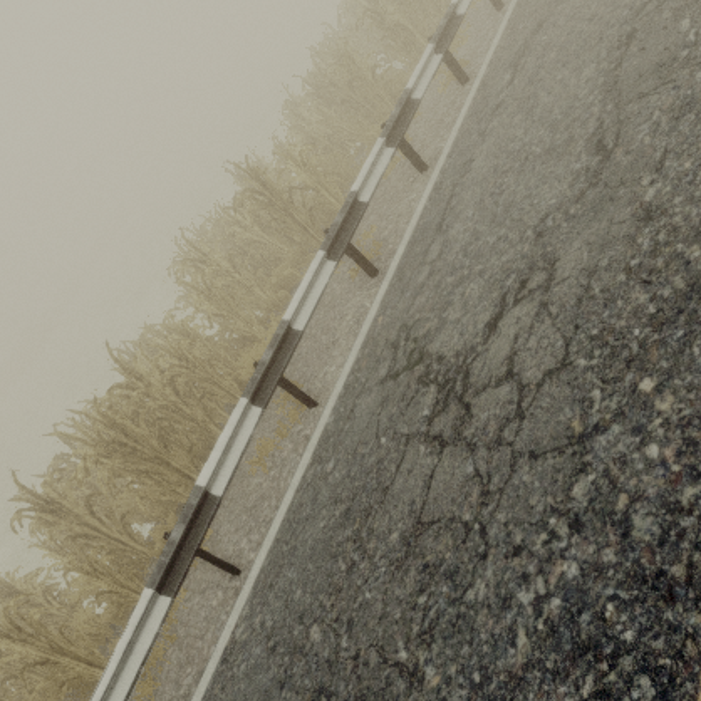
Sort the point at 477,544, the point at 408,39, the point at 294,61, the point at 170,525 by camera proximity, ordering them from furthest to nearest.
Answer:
the point at 294,61 → the point at 408,39 → the point at 170,525 → the point at 477,544

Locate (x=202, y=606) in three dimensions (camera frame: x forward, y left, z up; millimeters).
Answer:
(5384, 1584, -2718)

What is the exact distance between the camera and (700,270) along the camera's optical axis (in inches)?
140

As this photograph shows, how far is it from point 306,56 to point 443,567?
3362cm

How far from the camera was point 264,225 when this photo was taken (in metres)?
10.2

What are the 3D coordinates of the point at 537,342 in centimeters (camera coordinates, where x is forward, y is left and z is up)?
(410, -132, 4)

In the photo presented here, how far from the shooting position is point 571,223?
4.68 meters

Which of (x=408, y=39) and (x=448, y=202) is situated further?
(x=408, y=39)

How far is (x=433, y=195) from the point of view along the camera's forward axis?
7.06 m

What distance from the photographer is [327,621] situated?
3823mm

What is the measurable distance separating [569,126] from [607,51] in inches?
41.1

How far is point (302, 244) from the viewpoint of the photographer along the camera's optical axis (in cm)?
1026

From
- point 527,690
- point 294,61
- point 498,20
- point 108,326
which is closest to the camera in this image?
point 527,690

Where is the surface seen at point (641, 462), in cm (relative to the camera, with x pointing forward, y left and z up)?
(303, -151, -60)

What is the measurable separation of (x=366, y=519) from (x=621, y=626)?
6.47 feet

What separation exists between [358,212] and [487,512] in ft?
14.3

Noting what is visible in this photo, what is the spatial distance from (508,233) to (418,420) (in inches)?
78.8

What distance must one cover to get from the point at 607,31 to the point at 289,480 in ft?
19.1

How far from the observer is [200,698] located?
4.30 metres

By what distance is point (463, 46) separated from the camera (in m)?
10.3

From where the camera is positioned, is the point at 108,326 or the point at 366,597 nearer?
the point at 366,597

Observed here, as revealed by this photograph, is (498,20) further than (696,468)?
Yes

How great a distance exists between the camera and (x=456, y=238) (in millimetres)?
5902
